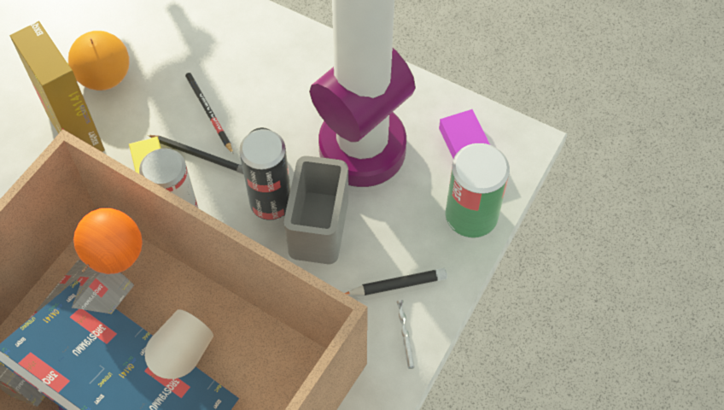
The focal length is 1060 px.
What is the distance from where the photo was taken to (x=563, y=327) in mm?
2259

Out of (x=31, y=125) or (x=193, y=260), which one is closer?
(x=193, y=260)

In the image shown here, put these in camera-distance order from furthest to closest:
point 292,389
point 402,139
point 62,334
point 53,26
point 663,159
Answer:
point 663,159 → point 53,26 → point 402,139 → point 292,389 → point 62,334

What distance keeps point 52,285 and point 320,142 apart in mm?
369

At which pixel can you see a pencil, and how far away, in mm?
(208,111), 1386 mm

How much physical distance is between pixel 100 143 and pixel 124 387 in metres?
0.37

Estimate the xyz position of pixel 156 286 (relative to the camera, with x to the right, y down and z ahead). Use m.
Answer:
(-0.246, 0.098, 1.273)

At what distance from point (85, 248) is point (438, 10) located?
1.70 meters

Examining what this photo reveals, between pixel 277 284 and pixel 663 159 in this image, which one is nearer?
pixel 277 284

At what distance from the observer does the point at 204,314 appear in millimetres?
1256

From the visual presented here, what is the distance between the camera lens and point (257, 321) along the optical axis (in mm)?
1252

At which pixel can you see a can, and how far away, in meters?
(265, 173), 1.214 meters

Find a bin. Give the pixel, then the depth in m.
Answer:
(317,209), 1.323 m

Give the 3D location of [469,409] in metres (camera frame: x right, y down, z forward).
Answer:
(0.219, 0.418, 2.174)

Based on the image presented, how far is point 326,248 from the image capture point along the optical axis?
125.1 cm

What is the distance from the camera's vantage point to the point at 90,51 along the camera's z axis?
1.35m

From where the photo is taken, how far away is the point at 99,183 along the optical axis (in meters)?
1.23

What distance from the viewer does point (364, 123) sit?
1.21 meters

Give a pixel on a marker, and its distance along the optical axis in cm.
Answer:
[399,282], 126.4 cm

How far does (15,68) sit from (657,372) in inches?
56.57

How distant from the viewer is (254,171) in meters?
1.21
